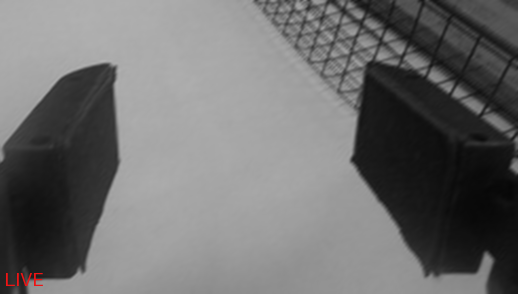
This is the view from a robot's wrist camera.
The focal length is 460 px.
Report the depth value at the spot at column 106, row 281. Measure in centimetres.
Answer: 16.9
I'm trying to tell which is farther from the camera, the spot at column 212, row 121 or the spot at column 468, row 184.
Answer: spot at column 212, row 121
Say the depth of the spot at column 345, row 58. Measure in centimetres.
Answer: 26.5
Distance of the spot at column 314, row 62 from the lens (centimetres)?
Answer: 26.2
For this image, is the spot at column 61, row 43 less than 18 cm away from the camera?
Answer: no
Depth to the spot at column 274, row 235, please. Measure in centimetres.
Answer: 18.8
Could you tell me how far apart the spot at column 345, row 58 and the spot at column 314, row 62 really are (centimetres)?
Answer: 1.9
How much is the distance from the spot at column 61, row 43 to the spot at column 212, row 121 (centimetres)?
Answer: 11.4
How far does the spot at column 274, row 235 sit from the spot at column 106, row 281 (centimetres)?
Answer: 6.6
